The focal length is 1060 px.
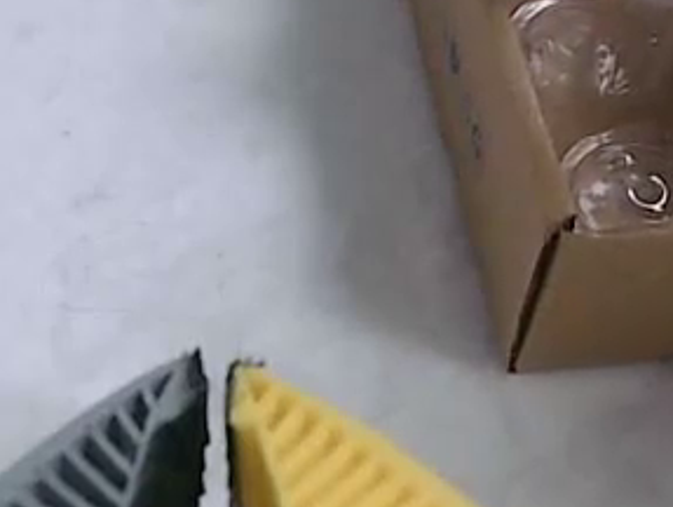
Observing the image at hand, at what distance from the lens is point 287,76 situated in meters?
0.251

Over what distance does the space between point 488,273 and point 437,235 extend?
0.67 inches

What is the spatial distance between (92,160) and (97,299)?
0.036 m

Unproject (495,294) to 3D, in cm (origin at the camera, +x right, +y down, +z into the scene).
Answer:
(3.1, 0.8, 21.1)

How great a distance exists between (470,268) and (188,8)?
10.0 cm

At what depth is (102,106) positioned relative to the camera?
24.4 cm

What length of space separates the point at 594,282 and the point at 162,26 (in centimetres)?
12.9

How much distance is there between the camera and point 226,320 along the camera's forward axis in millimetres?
215

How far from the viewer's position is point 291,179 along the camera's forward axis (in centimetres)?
23.5

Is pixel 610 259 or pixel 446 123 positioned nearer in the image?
pixel 610 259

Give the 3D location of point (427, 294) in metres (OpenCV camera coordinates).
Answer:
(0.019, 0.008, 0.220)

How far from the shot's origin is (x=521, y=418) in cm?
20.6

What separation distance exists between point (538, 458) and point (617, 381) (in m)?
0.024

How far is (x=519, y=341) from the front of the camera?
202 mm

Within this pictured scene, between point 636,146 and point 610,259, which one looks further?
point 636,146

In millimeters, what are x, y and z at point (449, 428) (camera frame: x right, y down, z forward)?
(21, 33, 204)

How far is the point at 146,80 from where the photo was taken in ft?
0.816

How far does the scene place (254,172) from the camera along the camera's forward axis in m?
0.235

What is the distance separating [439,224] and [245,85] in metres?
0.059

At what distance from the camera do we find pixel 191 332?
0.213 m
